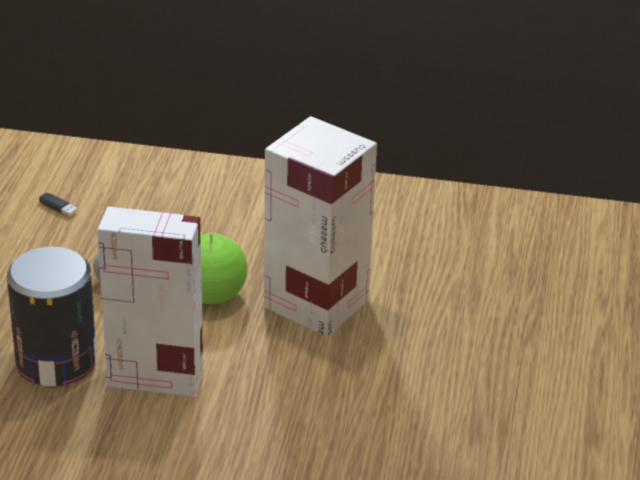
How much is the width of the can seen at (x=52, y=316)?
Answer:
Around 0.07 meters.
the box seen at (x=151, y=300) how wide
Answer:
Around 0.09 meters.
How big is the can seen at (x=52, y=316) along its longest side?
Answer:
Around 0.13 meters.
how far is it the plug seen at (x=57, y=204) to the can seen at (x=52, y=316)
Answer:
Around 0.29 meters.
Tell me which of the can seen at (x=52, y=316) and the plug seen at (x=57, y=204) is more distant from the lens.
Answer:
The plug.
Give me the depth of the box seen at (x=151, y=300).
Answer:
Around 1.54 meters.
